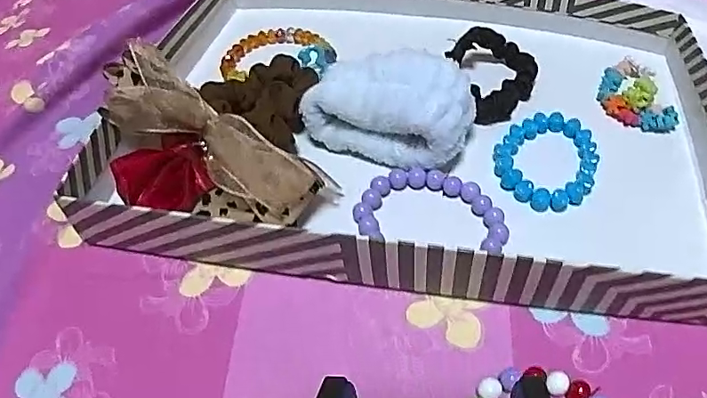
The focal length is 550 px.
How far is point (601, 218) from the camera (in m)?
0.261
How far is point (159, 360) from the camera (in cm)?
20.9
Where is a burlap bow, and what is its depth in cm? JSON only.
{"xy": [151, 101], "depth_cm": 22.4}
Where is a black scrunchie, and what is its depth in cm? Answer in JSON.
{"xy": [492, 109], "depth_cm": 29.2}
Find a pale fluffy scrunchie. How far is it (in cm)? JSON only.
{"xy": [403, 109], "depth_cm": 25.3}
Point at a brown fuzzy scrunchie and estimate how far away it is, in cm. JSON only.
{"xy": [275, 85], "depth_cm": 27.0}
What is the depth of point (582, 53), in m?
0.346
